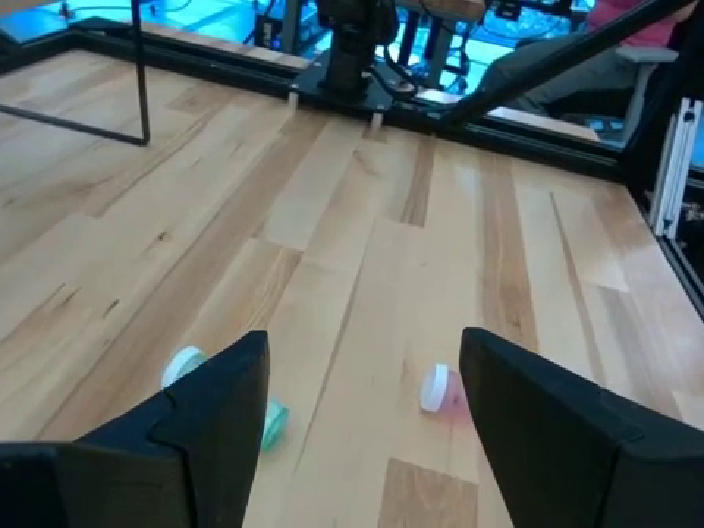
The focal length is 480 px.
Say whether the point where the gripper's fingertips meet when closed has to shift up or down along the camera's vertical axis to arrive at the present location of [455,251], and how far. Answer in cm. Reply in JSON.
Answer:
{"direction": "up", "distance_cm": 3.1}

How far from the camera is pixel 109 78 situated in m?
0.552

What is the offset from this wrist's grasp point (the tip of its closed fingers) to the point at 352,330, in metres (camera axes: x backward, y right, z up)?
(-0.198, -0.003, -0.023)

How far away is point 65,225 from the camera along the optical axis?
33.1cm

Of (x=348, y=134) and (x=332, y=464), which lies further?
(x=348, y=134)

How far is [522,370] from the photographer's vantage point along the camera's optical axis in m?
0.083

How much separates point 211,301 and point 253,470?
22.5 cm

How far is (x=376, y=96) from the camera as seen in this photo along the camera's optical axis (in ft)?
1.945

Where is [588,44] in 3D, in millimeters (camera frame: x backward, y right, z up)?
(-504, 243, 226)

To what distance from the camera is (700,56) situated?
0.497m

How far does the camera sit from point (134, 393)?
240mm

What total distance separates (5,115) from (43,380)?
337mm

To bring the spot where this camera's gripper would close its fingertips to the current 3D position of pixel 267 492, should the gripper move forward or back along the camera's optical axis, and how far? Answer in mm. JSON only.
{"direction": "forward", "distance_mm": 106}

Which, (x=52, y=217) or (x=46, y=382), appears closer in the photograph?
(x=46, y=382)

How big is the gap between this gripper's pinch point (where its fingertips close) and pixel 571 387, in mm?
46

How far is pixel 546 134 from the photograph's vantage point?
0.616 m

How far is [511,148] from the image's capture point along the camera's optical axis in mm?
588

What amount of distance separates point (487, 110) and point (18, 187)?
48.6cm

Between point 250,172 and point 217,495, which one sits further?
point 250,172

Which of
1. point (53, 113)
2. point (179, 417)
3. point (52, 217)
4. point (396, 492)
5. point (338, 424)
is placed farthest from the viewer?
point (53, 113)

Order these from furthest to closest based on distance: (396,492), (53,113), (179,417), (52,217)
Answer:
(53,113) > (52,217) > (396,492) > (179,417)

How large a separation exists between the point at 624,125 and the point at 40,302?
2.141 meters

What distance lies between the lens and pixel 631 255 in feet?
1.499

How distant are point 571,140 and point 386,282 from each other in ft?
1.303

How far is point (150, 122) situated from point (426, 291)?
1.113ft

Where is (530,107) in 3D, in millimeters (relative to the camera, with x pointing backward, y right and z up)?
(-1857, 675, 596)

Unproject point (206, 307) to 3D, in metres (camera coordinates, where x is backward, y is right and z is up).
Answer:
(-0.298, -0.093, -0.028)
